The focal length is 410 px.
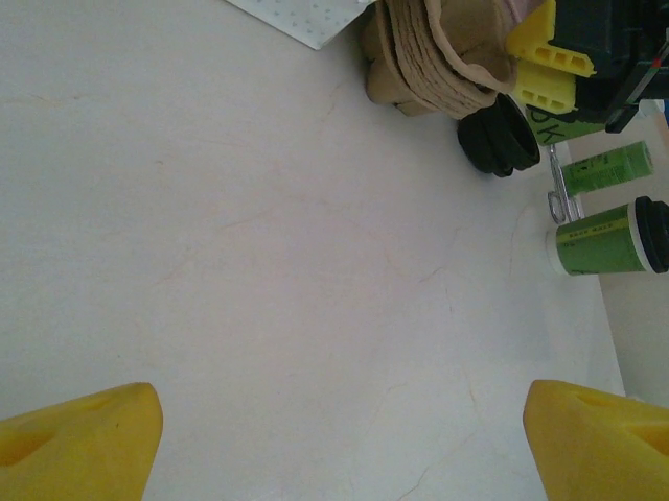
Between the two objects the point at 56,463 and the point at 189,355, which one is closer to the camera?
the point at 56,463

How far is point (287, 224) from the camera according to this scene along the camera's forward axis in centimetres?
24.8

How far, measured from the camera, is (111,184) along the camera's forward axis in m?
0.184

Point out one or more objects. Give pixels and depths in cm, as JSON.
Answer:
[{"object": "slim green tube", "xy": [606, 167], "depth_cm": 57.5}]

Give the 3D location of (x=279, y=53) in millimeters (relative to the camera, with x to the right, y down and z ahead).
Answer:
(-37, -131, 273)

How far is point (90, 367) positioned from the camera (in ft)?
0.537

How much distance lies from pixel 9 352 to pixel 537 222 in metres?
0.532

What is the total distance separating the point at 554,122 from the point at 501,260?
0.708ft

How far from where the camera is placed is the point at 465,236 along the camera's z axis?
1.274 feet

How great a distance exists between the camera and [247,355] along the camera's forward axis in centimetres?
21.1

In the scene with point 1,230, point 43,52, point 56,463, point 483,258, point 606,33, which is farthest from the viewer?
point 483,258

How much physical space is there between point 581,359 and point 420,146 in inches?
14.56

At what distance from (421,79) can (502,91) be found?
0.212ft

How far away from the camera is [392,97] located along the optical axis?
0.318 metres

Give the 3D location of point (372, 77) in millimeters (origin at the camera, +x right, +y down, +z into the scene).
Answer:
(30, -137, 325)

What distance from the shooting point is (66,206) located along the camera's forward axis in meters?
0.170

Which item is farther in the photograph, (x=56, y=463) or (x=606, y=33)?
(x=606, y=33)

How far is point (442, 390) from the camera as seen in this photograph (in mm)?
314
